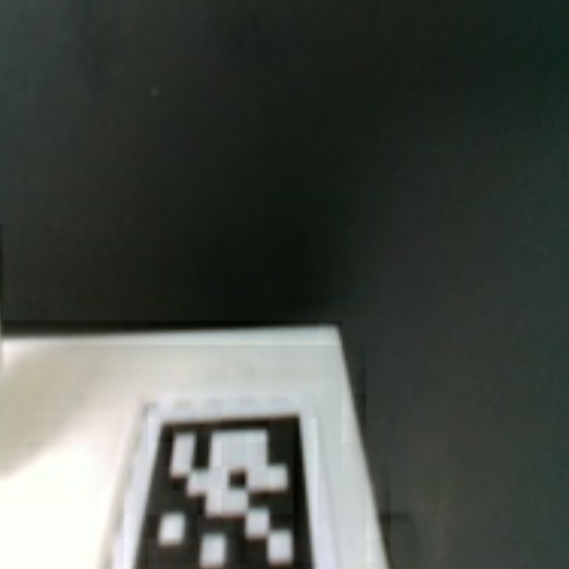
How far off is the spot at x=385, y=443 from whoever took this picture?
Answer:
114 millimeters
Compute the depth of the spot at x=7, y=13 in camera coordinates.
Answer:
92 millimeters
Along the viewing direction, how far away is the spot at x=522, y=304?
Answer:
111 millimeters
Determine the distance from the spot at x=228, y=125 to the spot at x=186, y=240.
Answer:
17 millimeters
